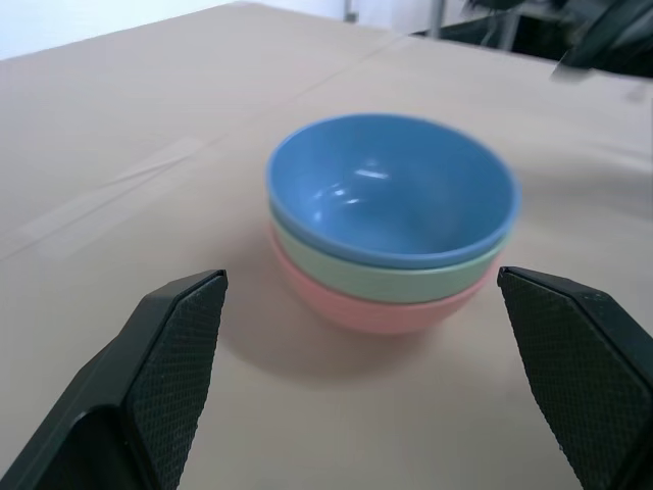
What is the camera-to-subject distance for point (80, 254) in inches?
11.22

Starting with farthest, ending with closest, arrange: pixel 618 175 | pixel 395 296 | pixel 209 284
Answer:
1. pixel 618 175
2. pixel 395 296
3. pixel 209 284

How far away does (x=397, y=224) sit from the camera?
275mm

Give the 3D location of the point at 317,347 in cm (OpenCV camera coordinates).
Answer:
(-0.5, 5.6, 22.5)

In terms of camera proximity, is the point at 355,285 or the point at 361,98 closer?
the point at 355,285

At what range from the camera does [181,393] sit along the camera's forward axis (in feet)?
0.235

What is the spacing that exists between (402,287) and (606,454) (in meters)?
0.117

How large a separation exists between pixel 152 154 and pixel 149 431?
1.234 ft

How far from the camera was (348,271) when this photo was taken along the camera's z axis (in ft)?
0.593

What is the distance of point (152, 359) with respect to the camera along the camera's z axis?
0.206 feet

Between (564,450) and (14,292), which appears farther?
(14,292)

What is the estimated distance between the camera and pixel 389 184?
27.6 cm

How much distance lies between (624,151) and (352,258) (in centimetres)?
39.1

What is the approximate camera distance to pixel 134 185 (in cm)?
35.0

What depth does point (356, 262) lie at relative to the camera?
178 millimetres

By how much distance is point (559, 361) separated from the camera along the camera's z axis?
0.078 meters

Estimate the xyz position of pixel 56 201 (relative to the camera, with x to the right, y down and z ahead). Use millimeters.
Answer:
(-226, -38, 333)

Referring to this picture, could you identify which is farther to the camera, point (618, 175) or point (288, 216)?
point (618, 175)

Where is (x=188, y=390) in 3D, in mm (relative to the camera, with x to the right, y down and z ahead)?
(-26, 27, 75)

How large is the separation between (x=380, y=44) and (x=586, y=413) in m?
0.702

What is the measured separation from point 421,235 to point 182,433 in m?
0.218

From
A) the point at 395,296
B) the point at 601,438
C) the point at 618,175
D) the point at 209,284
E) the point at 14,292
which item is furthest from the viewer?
the point at 618,175

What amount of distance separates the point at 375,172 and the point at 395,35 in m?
0.549
